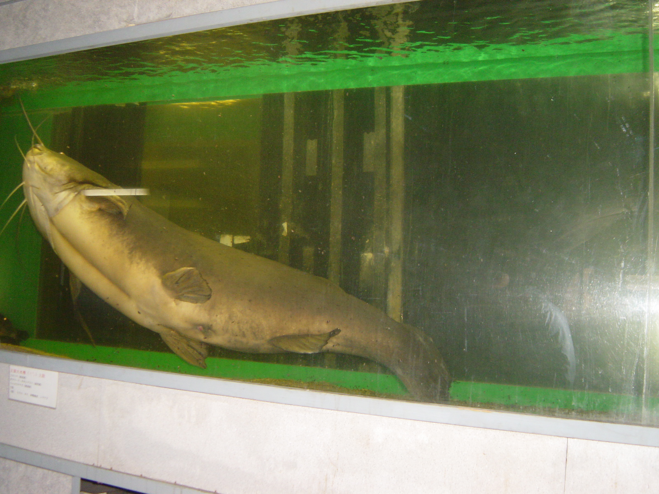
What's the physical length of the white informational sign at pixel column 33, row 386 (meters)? 0.120 meters
